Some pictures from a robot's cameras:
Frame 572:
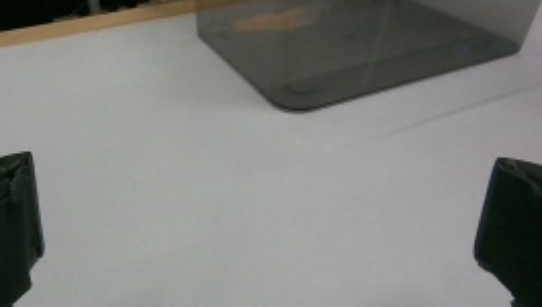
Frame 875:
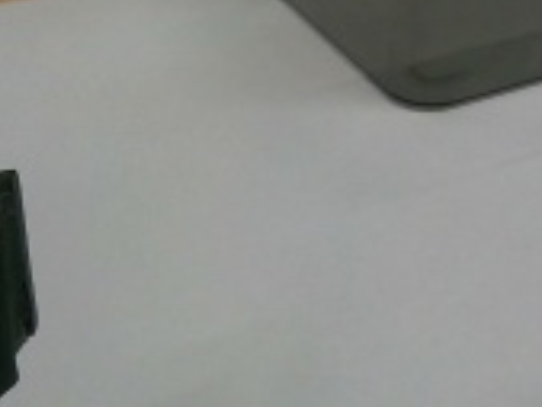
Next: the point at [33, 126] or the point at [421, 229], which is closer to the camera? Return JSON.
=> {"estimate": "point at [421, 229]"}
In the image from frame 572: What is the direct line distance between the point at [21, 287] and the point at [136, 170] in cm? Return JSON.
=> {"estimate_cm": 17.0}
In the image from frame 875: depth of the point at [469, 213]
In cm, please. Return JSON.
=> {"estimate_cm": 23.5}
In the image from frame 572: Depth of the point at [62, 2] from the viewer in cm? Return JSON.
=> {"estimate_cm": 150.6}
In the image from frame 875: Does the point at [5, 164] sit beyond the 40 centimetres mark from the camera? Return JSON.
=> {"estimate": false}
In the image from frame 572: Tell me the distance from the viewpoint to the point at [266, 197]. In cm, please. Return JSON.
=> {"estimate_cm": 22.9}
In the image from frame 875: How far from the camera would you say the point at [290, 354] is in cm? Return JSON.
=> {"estimate_cm": 19.5}
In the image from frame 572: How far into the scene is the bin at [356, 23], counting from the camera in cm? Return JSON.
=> {"estimate_cm": 27.2}
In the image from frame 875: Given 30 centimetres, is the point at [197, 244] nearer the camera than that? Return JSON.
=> {"estimate": true}
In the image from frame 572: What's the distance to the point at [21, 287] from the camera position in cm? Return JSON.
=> {"estimate_cm": 7.4}
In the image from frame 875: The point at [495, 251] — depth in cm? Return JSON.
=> {"estimate_cm": 22.0}
